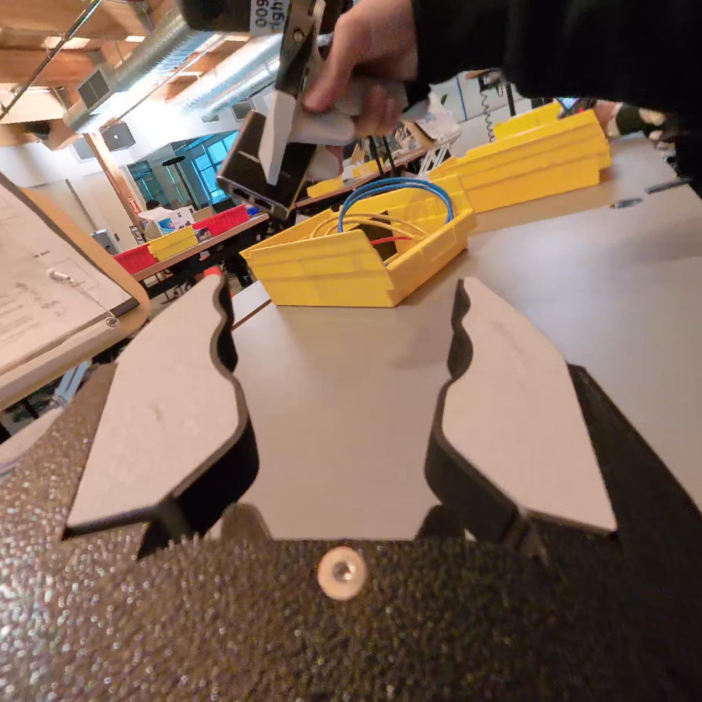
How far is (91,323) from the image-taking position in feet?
1.389

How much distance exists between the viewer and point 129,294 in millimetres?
471

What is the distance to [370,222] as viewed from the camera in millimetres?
570

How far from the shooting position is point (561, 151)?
23.71 inches

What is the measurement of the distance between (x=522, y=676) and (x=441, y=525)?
1.8cm

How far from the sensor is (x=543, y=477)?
0.223 ft

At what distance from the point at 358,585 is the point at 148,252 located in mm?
2096

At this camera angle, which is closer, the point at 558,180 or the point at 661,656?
the point at 661,656

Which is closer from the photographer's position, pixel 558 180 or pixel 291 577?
pixel 291 577

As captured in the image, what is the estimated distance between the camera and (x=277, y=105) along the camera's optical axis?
0.233 m

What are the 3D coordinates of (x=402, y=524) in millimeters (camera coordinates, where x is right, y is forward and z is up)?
(26, 208, -86)

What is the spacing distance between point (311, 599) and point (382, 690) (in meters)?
0.011

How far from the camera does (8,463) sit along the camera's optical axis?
43.1cm

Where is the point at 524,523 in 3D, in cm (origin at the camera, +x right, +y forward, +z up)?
(2.7, 6.4, -2.6)

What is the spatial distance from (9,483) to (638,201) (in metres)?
0.619

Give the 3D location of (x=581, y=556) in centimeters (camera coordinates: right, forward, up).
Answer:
(3.2, 5.9, -2.8)

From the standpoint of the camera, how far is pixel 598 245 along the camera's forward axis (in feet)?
1.326

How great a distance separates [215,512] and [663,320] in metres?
0.313

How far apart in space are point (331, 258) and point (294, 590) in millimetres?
437

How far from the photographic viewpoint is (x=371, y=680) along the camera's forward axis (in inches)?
1.78
